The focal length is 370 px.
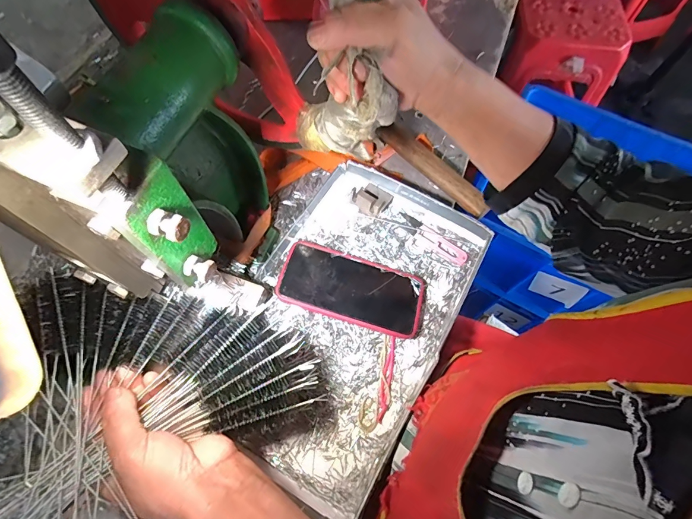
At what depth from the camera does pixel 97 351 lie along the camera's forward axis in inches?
11.31

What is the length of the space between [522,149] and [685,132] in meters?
2.090

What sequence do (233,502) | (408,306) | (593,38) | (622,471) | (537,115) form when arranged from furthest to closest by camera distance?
(593,38) > (408,306) > (537,115) > (233,502) > (622,471)

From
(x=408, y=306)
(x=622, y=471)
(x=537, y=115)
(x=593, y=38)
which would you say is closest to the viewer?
(x=622, y=471)

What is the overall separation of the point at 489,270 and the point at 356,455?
63.3cm

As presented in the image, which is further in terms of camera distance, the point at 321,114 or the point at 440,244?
the point at 440,244

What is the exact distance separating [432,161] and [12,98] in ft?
1.452

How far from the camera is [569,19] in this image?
96.4 centimetres

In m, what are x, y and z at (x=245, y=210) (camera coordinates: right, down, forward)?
(-0.118, -0.057, 0.437)

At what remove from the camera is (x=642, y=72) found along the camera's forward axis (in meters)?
1.664

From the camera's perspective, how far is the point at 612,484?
0.181 metres

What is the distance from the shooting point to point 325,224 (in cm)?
47.6

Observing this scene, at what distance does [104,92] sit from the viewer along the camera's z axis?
0.720 ft

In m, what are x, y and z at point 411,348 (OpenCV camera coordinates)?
(0.074, 0.100, 0.420)

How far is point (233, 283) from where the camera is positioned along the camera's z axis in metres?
0.366

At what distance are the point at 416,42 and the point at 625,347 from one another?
0.227 meters

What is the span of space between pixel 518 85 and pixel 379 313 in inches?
37.79

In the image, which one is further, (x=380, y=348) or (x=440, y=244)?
(x=440, y=244)

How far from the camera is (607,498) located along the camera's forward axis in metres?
0.180

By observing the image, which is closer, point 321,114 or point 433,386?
point 321,114

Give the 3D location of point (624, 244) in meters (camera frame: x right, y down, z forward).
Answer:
(0.215, -0.012, 0.287)

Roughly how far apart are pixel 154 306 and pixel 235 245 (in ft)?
0.309

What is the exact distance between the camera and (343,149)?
352mm
